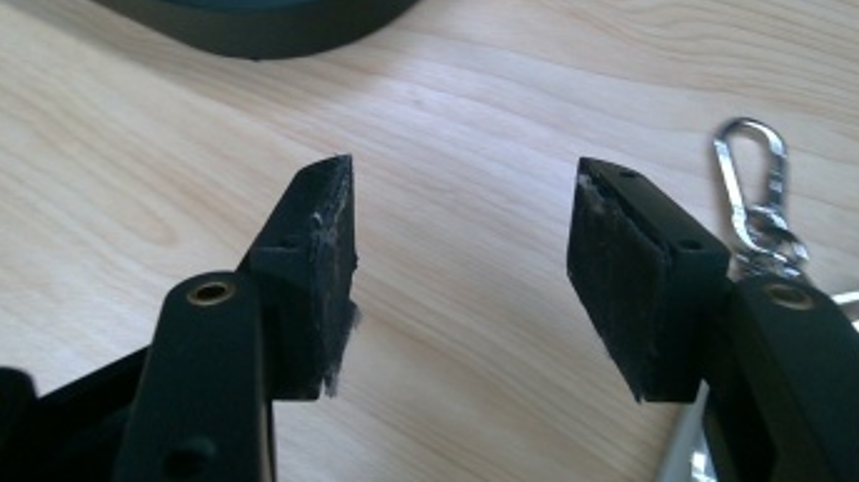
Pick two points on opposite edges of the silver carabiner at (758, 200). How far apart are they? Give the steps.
Physical size ~ 1.8 cm
Edges: (730, 206), (784, 195)
Size in the image = sqrt((784 - 730)**2 + (206 - 195)**2) = 55 px
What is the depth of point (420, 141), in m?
0.18
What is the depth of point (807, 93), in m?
0.18
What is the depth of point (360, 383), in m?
0.16
